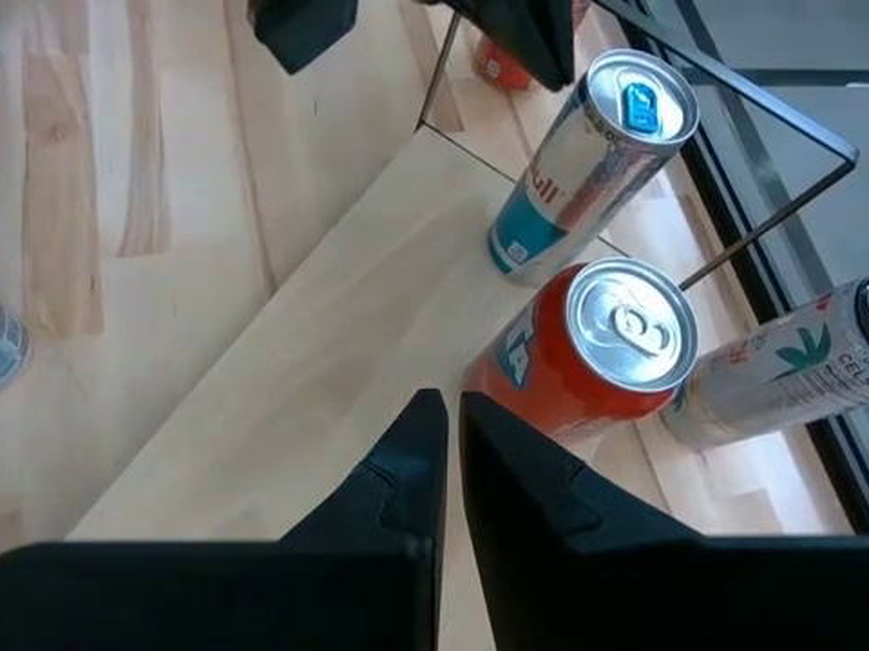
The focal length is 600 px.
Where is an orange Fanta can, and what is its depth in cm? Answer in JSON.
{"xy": [611, 344], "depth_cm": 21.7}
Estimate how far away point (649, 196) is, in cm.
46.8
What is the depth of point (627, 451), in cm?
38.0
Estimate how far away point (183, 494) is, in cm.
28.2
